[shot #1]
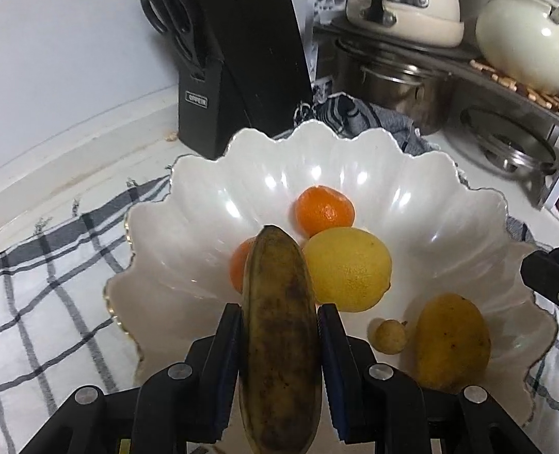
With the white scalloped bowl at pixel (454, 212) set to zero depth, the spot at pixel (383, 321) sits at -3.7 cm.
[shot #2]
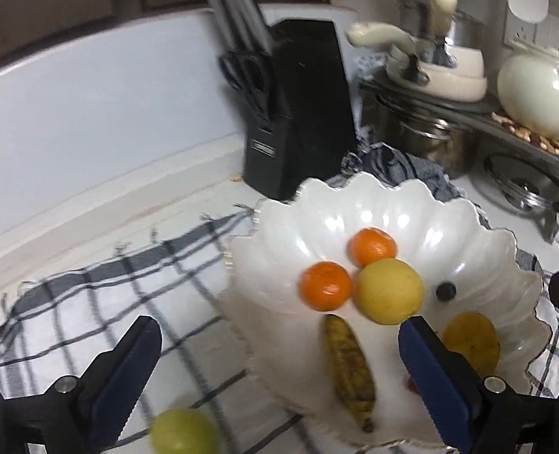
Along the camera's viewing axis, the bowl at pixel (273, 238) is 30.5 cm out.
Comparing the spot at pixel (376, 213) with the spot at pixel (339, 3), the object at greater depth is the spot at pixel (339, 3).
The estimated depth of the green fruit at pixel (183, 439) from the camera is 16.6 cm.
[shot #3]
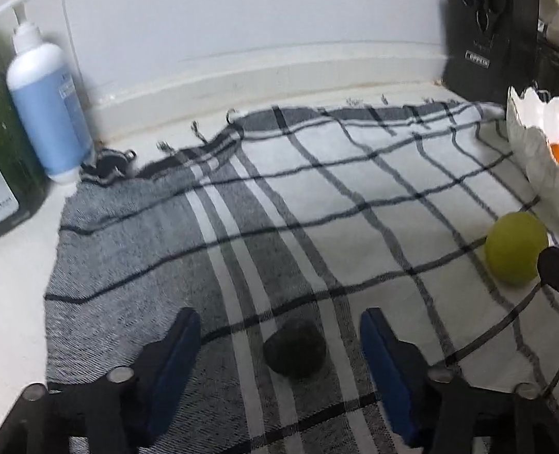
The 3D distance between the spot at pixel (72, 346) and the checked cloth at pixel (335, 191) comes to 21.1 cm.
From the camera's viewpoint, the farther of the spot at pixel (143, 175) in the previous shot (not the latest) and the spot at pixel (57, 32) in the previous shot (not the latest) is the spot at pixel (143, 175) in the previous shot (not the latest).
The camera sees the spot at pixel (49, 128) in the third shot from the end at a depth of 28.3 cm.
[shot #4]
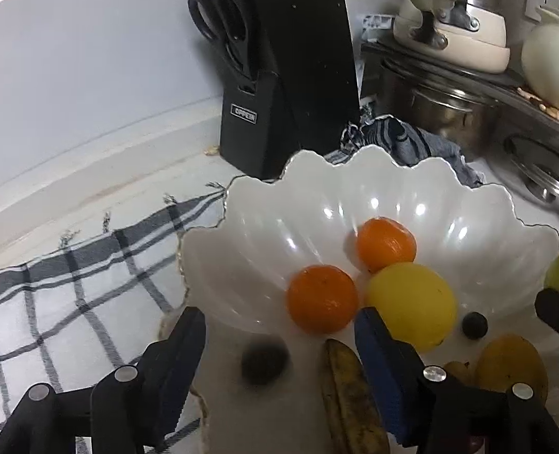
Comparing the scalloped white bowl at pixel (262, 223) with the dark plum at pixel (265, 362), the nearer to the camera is the dark plum.
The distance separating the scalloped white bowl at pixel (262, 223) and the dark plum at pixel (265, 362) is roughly 9.9 cm.
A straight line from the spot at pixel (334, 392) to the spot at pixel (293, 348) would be 4.4 cm long.
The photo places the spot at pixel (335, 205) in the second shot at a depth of 34.0 cm.
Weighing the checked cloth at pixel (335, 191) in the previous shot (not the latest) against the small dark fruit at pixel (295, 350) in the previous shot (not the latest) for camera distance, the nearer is the small dark fruit.
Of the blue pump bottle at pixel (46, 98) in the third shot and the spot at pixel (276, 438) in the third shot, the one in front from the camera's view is the spot at pixel (276, 438) in the third shot.
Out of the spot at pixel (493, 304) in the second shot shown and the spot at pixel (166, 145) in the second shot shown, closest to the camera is the spot at pixel (493, 304) in the second shot shown.
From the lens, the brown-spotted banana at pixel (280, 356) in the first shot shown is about 9.4 cm away.
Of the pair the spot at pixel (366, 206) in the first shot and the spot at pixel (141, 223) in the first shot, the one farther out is the spot at pixel (366, 206) in the first shot.
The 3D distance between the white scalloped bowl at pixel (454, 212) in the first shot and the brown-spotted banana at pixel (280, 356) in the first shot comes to 21.9 cm.
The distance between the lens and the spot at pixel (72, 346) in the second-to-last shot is 14.5 cm.
